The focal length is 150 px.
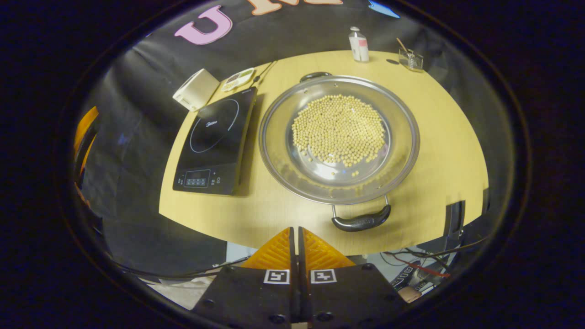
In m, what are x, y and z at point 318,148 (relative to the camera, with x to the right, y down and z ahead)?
(0.047, -0.042, 0.266)

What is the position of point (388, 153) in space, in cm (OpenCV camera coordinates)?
(16.5, -3.0, 21.4)

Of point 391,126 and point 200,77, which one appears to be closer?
point 391,126

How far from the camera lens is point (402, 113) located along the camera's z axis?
17.7 centimetres

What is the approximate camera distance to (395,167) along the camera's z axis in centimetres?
18.1

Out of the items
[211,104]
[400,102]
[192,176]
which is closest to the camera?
[400,102]

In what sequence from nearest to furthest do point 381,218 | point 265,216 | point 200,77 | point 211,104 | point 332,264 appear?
point 332,264 < point 381,218 < point 265,216 < point 211,104 < point 200,77

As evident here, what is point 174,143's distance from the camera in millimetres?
548

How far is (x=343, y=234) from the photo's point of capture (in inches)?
8.43

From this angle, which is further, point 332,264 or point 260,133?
point 260,133

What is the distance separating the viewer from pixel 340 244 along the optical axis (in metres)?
0.209

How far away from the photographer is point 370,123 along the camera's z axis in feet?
0.812

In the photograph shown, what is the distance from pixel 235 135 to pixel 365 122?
276mm

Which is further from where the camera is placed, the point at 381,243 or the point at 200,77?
the point at 200,77

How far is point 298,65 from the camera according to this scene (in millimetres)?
449

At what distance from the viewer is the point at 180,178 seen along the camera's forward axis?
1.067 ft

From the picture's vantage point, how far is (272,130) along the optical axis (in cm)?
25.9

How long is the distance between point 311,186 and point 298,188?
0.030m

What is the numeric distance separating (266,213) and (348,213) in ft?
0.503

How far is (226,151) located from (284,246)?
25.7cm

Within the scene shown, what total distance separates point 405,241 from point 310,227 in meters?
0.181

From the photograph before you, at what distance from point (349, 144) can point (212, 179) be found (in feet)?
0.942

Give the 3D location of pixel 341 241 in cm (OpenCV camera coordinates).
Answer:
(8.3, 14.1, 21.0)
